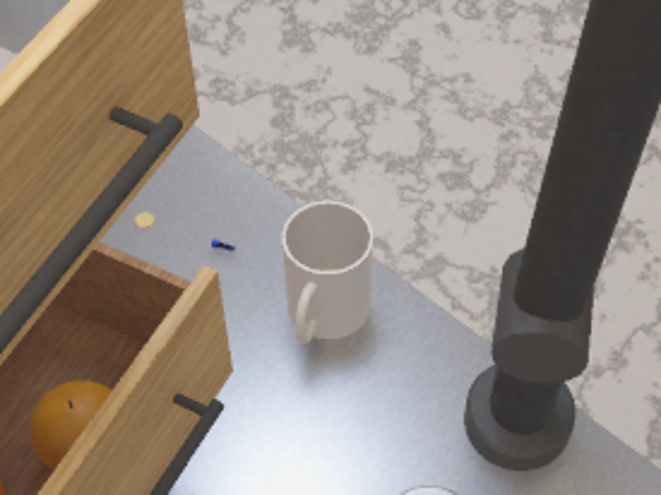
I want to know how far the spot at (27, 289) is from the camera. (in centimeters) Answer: 57.8 cm
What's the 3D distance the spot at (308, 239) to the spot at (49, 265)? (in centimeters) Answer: 62.4 cm
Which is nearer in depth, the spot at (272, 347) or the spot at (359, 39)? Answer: The spot at (272, 347)
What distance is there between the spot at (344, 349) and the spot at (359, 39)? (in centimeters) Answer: 157.6 cm
